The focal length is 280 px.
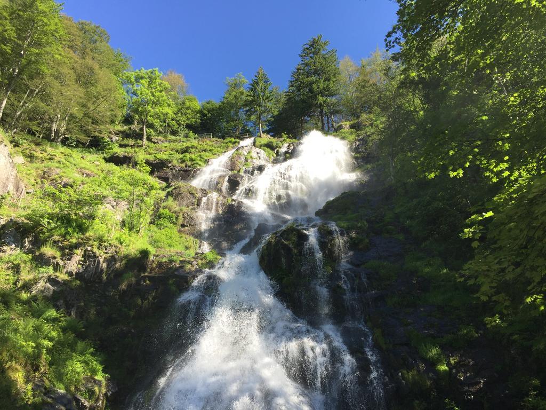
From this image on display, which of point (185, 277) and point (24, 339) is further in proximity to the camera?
point (185, 277)

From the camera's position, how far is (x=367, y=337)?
1034 centimetres

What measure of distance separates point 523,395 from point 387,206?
13108 millimetres

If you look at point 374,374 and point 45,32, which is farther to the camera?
point 45,32

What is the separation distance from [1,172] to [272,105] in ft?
117

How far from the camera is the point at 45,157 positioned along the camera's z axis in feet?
65.8

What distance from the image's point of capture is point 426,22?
5.52 metres

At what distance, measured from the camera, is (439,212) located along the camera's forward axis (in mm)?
13922

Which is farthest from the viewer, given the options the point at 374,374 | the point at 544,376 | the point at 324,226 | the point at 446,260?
the point at 324,226

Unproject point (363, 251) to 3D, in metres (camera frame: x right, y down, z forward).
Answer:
(4.90, 2.48, 14.86)

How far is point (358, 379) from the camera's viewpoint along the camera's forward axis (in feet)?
29.6

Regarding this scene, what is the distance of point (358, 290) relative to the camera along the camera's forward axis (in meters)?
12.3

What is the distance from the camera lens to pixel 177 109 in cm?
4466

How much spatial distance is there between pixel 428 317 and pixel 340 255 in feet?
17.4

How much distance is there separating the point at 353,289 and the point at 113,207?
1375 centimetres

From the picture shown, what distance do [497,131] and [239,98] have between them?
43562 mm

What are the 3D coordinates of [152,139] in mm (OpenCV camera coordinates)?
(-16151, -8845, 37062)

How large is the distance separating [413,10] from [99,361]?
43.6 feet

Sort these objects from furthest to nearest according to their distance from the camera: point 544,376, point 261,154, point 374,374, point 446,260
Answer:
point 261,154 > point 446,260 > point 374,374 > point 544,376

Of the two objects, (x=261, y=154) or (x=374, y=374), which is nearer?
(x=374, y=374)

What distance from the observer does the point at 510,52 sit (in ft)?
19.0

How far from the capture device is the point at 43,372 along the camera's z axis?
24.5ft

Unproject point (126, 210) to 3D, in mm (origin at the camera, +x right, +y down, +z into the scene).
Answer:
(-8844, 306, 16672)
